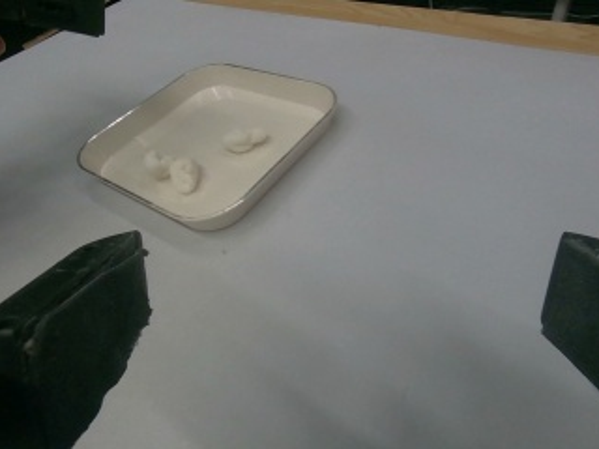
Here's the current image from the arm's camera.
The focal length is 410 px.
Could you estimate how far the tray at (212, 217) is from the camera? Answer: 0.225 m.
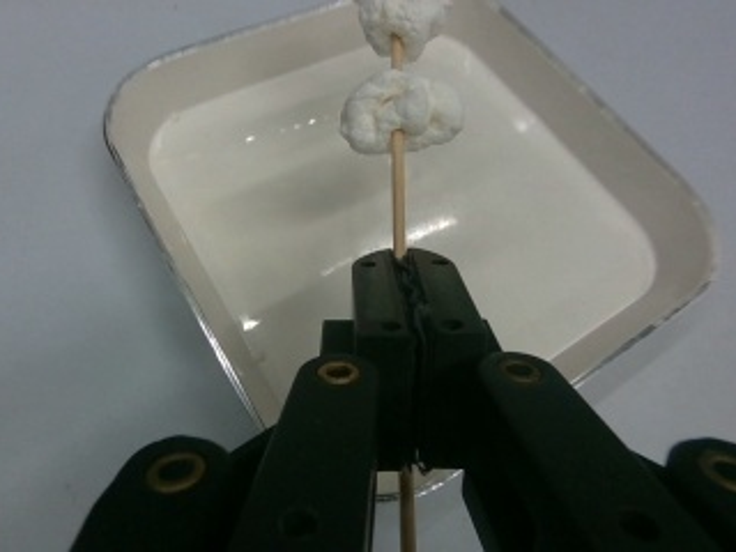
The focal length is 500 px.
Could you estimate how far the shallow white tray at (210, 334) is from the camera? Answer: 0.119 m.
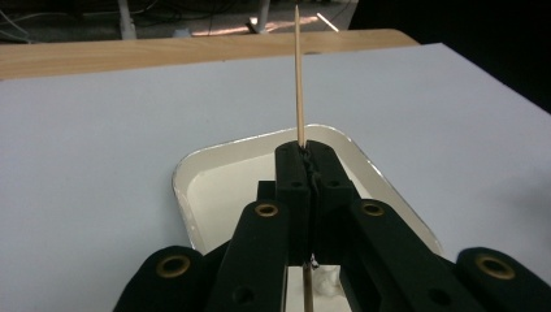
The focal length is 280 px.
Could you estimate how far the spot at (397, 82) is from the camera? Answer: 0.367 m.
